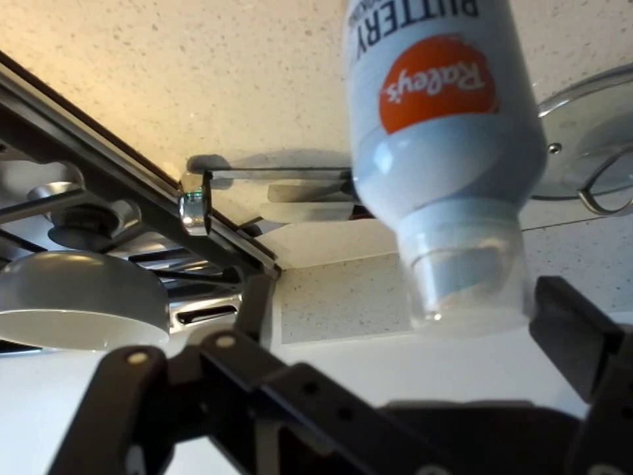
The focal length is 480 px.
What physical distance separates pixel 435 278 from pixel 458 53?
60 mm

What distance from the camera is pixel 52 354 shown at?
803mm

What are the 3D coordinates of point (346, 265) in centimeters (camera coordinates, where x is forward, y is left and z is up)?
(62.6, -3.9, -3.6)

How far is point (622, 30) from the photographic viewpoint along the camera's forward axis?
29.0 centimetres

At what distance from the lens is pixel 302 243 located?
1.867ft

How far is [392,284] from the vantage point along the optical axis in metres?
0.598

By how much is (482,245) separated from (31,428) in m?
0.888

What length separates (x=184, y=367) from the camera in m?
0.112

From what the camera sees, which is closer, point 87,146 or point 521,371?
point 87,146

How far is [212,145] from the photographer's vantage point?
0.383 metres

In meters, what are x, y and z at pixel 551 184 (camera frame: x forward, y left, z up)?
(0.418, -0.201, 0.046)

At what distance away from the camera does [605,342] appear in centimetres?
12.4

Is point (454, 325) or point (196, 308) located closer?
point (454, 325)

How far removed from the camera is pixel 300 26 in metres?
0.278

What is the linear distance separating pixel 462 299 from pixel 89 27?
0.260 meters

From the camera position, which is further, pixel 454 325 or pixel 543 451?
pixel 454 325

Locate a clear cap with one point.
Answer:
(470, 284)
